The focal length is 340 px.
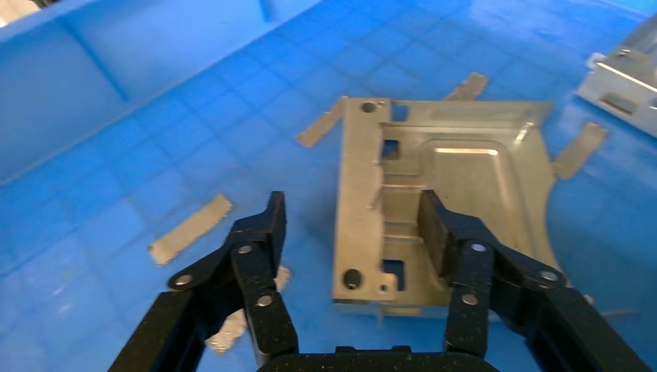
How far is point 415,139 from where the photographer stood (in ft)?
0.609

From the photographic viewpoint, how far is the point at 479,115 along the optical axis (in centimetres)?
18.3

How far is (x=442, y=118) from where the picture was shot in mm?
183

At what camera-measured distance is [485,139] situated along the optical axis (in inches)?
7.26

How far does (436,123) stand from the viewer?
18.4 cm

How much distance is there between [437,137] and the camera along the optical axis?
185 millimetres

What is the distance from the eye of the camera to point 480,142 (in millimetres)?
184
